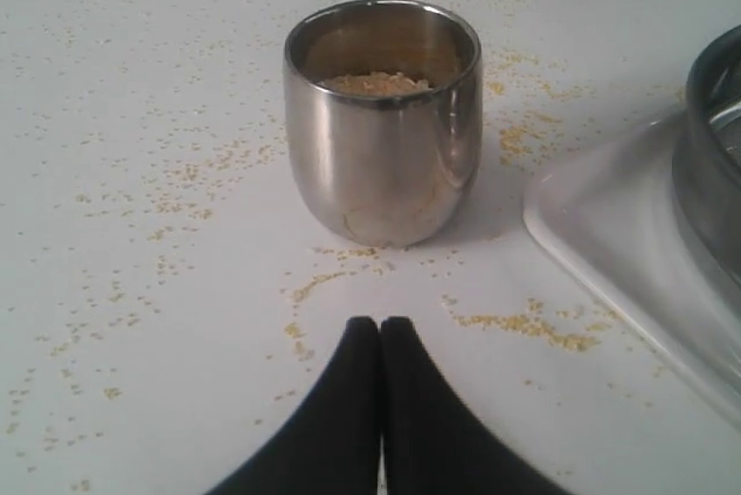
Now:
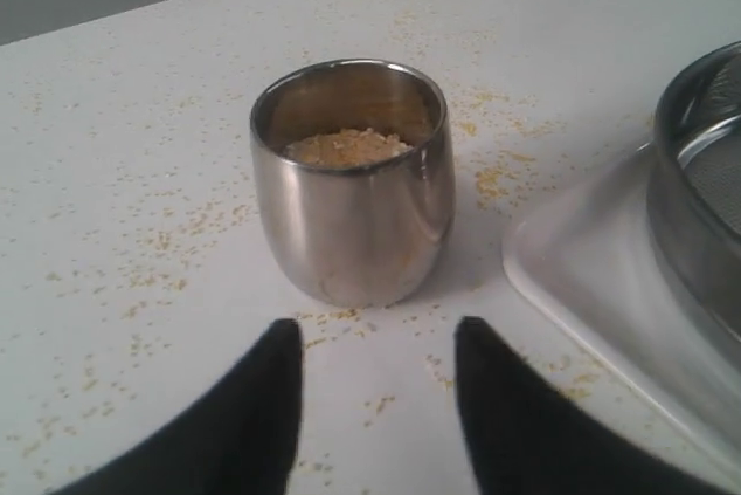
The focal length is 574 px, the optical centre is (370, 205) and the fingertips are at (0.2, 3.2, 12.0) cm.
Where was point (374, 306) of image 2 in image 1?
[394, 245]
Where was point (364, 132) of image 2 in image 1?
[393, 76]
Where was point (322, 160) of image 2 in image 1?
[354, 92]
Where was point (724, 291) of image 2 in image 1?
out of view
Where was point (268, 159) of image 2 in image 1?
[301, 87]
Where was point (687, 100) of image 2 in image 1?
[720, 70]
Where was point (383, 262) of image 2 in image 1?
[407, 200]
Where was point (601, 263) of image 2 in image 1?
[621, 223]
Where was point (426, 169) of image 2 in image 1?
[454, 116]
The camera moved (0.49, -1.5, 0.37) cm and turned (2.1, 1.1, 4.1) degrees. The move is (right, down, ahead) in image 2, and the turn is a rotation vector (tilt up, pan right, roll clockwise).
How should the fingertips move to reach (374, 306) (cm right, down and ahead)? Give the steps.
In image 1: (394, 245)
Lens distortion: small
With the camera's turn undone = (394, 245) rotated by (-2.1, -1.1, -4.1) degrees = (387, 265)
Disparity in y = 265 - 306 = -41 px
Pixels from centre = 265 - 205 = 60 px
Depth = (focal length * move down - pixels from centre * move ahead) / disparity = (574 * (-1.5) - 60 * 0.37) / (-41) = (-861 - 22.2) / (-41) = -883.2 / (-41) = 21.5 cm
Right of the camera = (x - centre x) * depth / focal length = (374 - 370) * 21.5 / 574 = 0.1 cm
Down from the camera = (y - centre y) * depth / focal length = (306 - 205) * 21.5 / 574 = 3.8 cm
Offset = (right, down, depth) - fingertips = (0.1, 3.8, 21.5) - (0.2, 3.2, 12.0) = (-0.1, 0.6, 9.5) cm
Between the fingers? no
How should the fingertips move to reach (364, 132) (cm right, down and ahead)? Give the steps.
In image 1: (393, 76)
Lens distortion: small
With the camera's turn undone = (393, 76) rotated by (-2.1, -1.1, -4.1) degrees = (373, 97)
Disparity in y = 97 - 132 = -35 px
Pixels from centre = 97 - 205 = -108 px
Depth = (focal length * move down - pixels from centre * move ahead) / disparity = (574 * (-1.5) - (-108) * 0.37) / (-35) = (-861 - (-39.96)) / (-35) = -821.04 / (-35) = 23.5 cm
Right of the camera = (x - centre x) * depth / focal length = (364 - 370) * 23.5 / 574 = -0.2 cm
Down from the camera = (y - centre y) * depth / focal length = (132 - 205) * 23.5 / 574 = -3.0 cm
Offset = (right, down, depth) - fingertips = (-0.2, -3.0, 23.5) - (0.2, 3.2, 12.0) = (-0.4, -6.2, 11.5) cm
Between the fingers? no
